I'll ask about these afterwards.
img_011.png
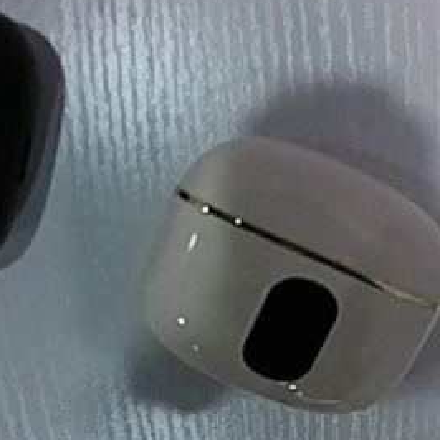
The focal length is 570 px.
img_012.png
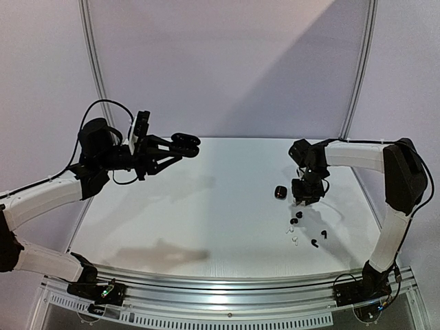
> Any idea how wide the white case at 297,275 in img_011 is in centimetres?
5.2 centimeters
